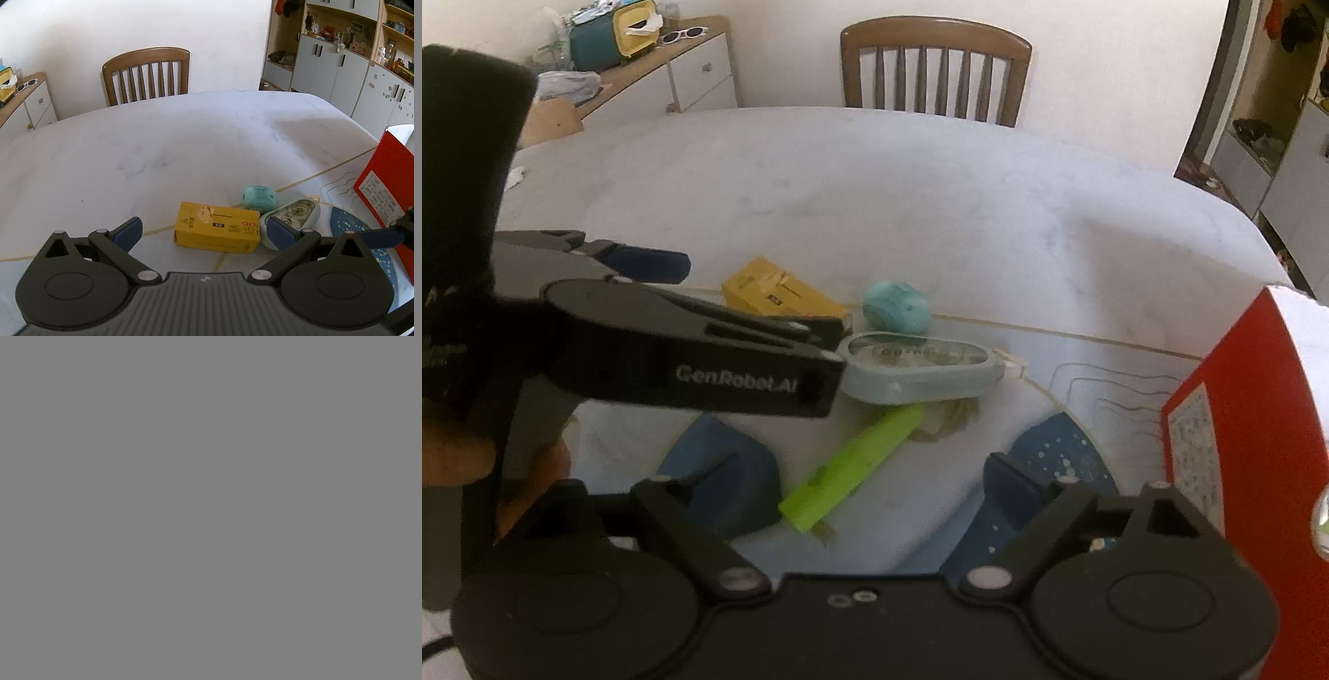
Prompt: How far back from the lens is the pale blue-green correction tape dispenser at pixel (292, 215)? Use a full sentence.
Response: The scene depth at the pale blue-green correction tape dispenser at pixel (292, 215) is 18.3 cm.

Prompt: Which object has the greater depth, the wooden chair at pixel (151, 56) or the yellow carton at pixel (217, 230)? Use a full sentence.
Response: Of the wooden chair at pixel (151, 56) and the yellow carton at pixel (217, 230), the camera is farther from the wooden chair.

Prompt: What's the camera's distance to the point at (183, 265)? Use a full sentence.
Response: The point at (183, 265) lies at roughly 16.3 cm from the camera.

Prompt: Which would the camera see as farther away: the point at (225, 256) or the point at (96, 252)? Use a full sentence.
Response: Of the point at (225, 256) and the point at (96, 252), the more remote from the camera is the point at (225, 256).

